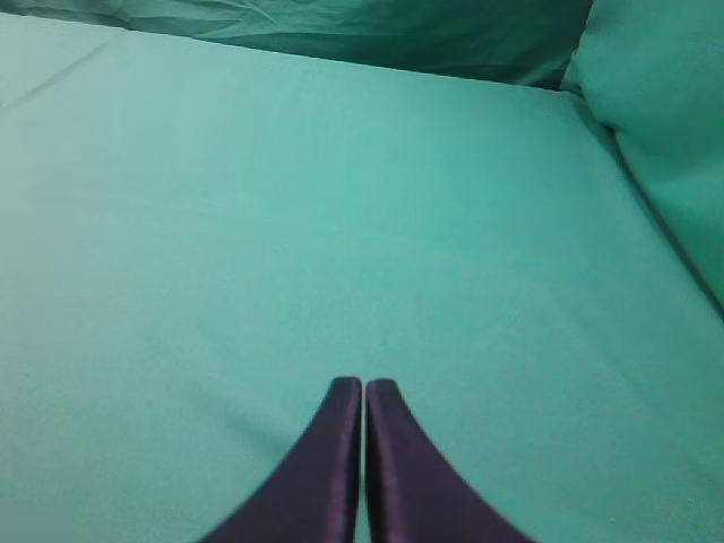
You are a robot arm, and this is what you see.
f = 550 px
Question: Let me know the depth of the point at (699,460). (Unit: centimeters) Number only.
Answer: 27.4

Question: What's the distance from my viewpoint to the point at (127,153), in centimeters? Number only.
Answer: 44.6

Question: Is it the point at (627,430) or the point at (395,515) that's farther from the camera?
Answer: point at (627,430)

Question: What depth would a depth sensor at the camera report for the point at (419,276), in centimeters? Number only.
Answer: 36.2

Question: Estimate the distance between the camera and the point at (139,510). (Unit: centimeters) Number only.
Answer: 22.9

